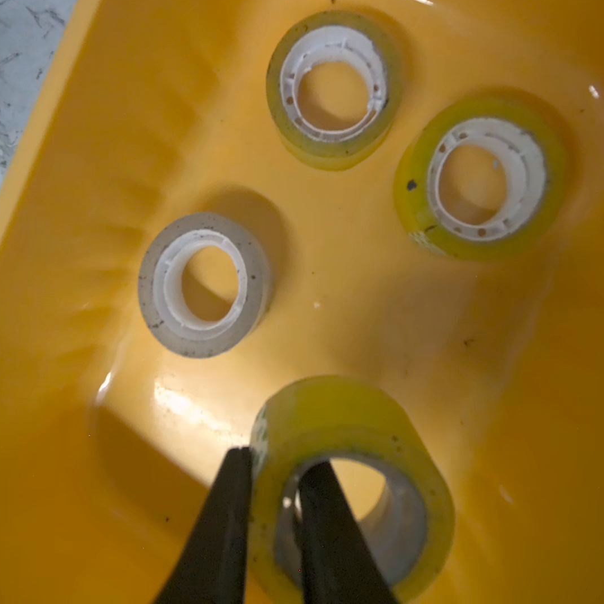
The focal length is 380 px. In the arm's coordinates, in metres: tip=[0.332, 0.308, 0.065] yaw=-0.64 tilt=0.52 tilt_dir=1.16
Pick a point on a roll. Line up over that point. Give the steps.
Roll: at (335, 35)
Spot straight below the gripper: (279, 474)
Offset right in the picture ≈ 0.014 m
Offset up in the picture ≈ 0.122 m
Picture right, in the arm's axes = (cos(yaw), sin(yaw)) = (cos(-0.64), sin(-0.64)) = (0.802, -0.597)
Picture up, in the arm's axes = (-sin(yaw), cos(yaw)) = (0.597, 0.802)
Move = offset right × picture right + offset up × picture up = 0.014 × (0.802, -0.597) + 0.122 × (0.597, 0.802) = (0.084, 0.089) m
Target = tip + move = (0.332, 0.308) + (0.084, 0.089) = (0.416, 0.397) m
Distance to move = √(0.084² + 0.089²) = 0.122 m
Lined up to begin with (within 0.02 m)? 0.122 ≥ 0.02, so no
